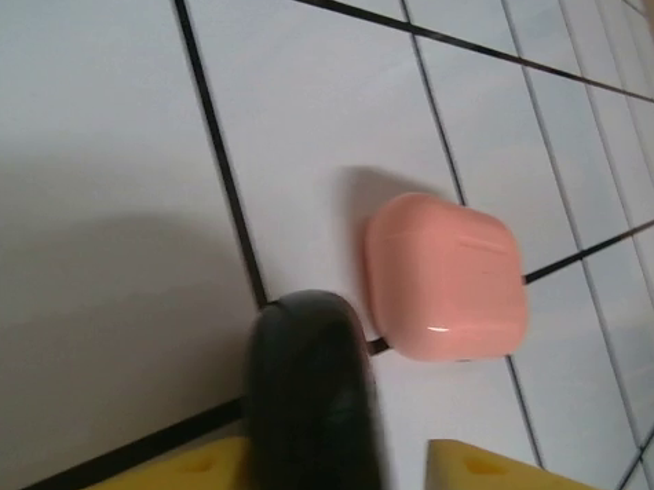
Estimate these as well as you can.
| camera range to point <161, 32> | 4.7 inches |
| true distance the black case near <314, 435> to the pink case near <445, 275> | 2.8 inches |
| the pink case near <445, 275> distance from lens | 5.3 inches |
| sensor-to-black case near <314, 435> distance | 2.9 inches |
